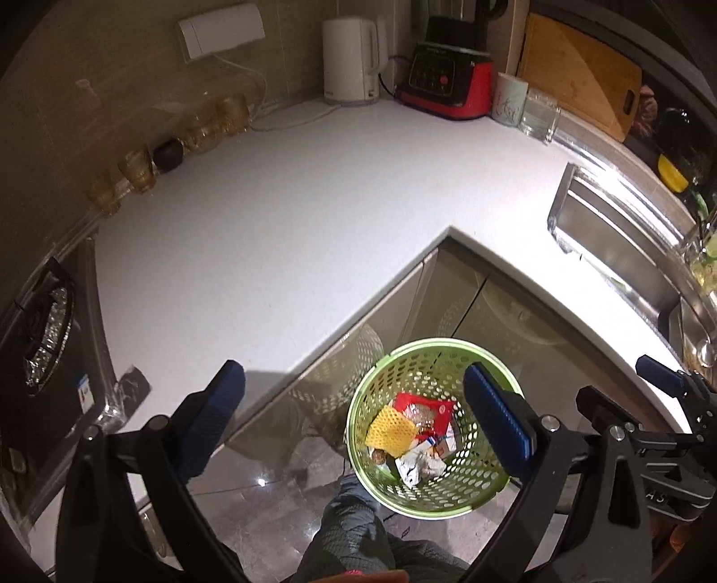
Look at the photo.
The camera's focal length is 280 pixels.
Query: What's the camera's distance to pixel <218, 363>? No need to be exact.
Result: 227 millimeters
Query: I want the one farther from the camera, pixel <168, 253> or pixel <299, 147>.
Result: pixel <299, 147>
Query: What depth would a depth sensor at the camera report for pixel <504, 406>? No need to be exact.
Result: 78 millimeters
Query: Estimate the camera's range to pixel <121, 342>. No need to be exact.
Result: 237 millimeters
